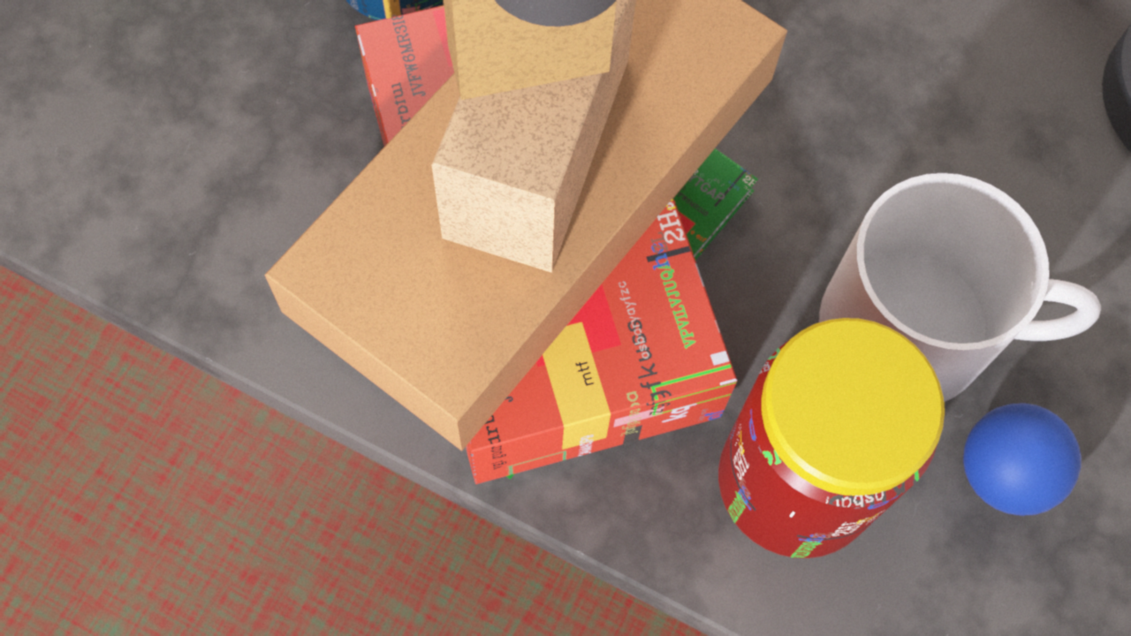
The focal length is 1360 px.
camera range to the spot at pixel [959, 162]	748 mm
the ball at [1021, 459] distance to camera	635 mm
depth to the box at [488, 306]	583 mm
